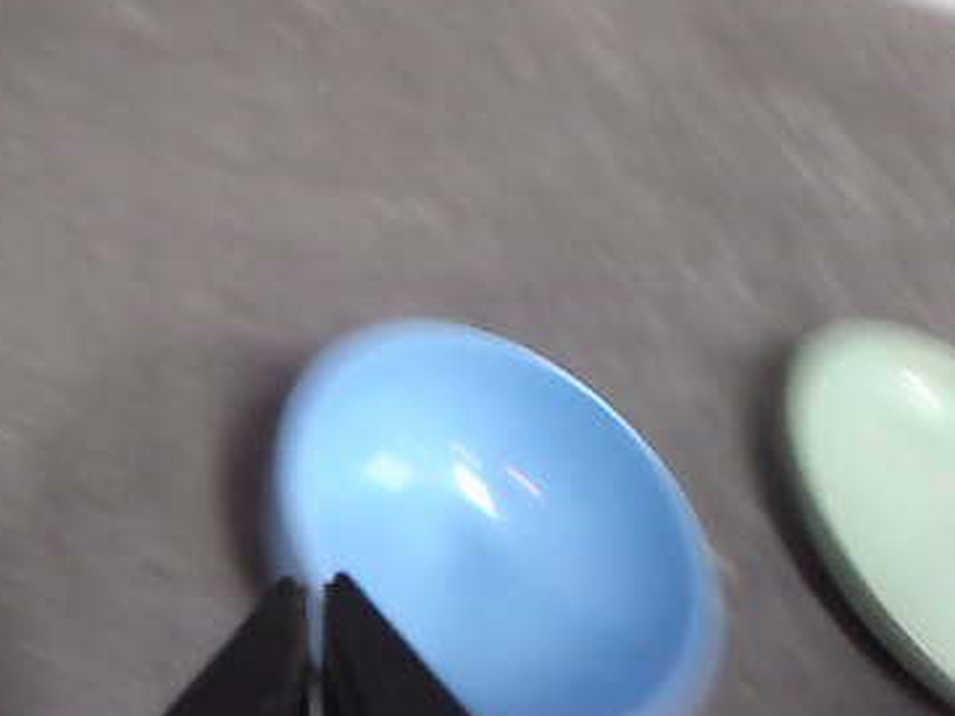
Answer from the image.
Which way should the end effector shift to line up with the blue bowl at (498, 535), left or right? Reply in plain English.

To reach the blue bowl at (498, 535), the hand has to go right.

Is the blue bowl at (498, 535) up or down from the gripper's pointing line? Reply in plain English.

In the end effector's frame, the vertical direction toward the blue bowl at (498, 535) is down.

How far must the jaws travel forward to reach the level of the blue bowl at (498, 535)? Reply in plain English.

Ignoring sideways offset, the blue bowl at (498, 535) is ahead of the fingertips along the approach axis by 234 millimeters.

